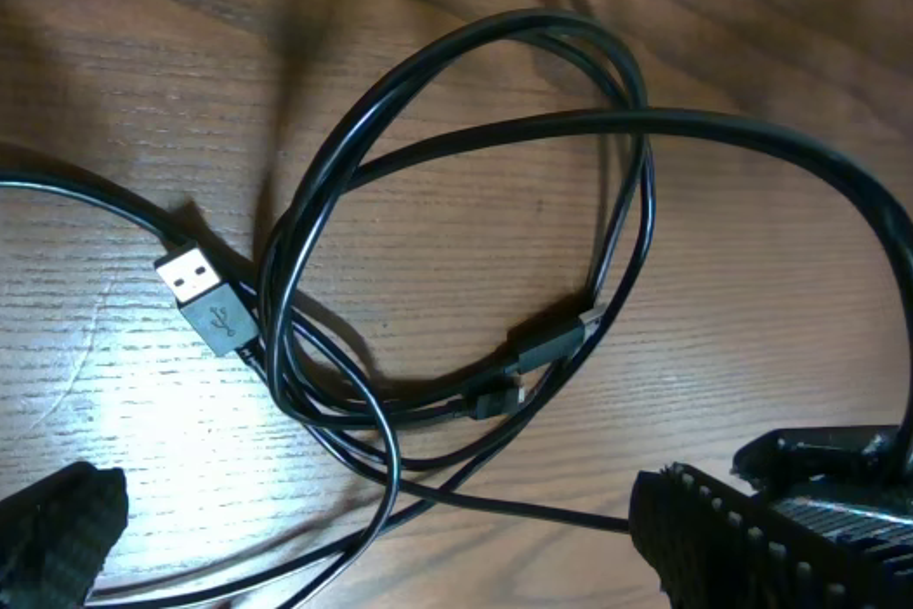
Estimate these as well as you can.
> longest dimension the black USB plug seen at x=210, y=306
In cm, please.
It's 3.1 centimeters long.
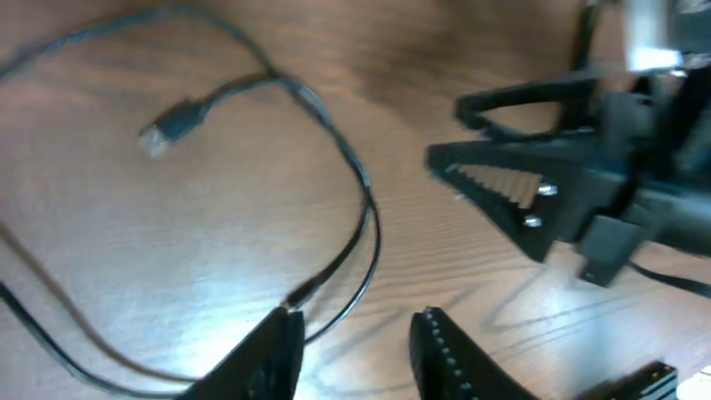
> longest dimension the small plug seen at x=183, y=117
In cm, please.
It's 4.6 centimeters long.
